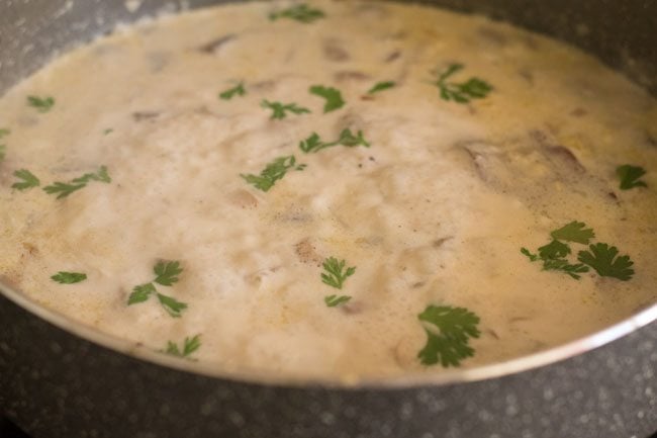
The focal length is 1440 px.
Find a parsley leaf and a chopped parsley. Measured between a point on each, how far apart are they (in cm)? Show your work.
Parsley leaf: at (343, 141), depth ≈ 62.9 cm
Chopped parsley: at (584, 258), depth ≈ 57.3 cm
Gap across the image ≈ 10.7 cm
Depth gap = 62.9 - 57.3 = 5.6 cm
Straight-line distance = √(gap across the image² + depth gap²) = √(10.7² + 5.6²) = 12.1 cm
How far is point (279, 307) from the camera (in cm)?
54.5
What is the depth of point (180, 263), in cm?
56.3
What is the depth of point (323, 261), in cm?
56.5
